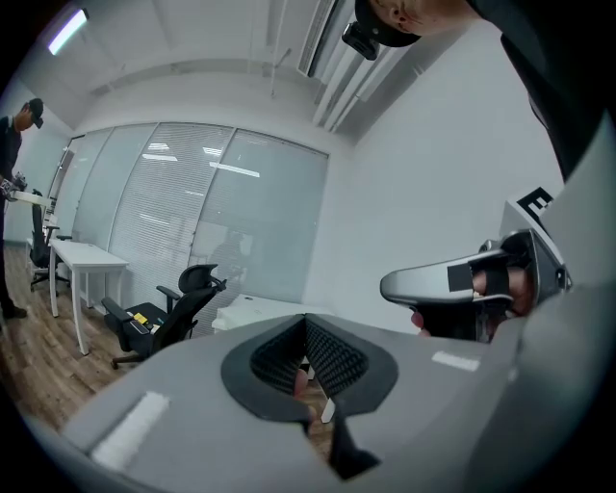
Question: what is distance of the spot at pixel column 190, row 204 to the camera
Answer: About 1.07 m.

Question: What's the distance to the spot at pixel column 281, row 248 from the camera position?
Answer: That's 1.28 m.

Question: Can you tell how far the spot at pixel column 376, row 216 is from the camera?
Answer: Approximately 1.03 m.

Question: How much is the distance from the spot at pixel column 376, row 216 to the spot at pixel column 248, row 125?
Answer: ~1.61 m

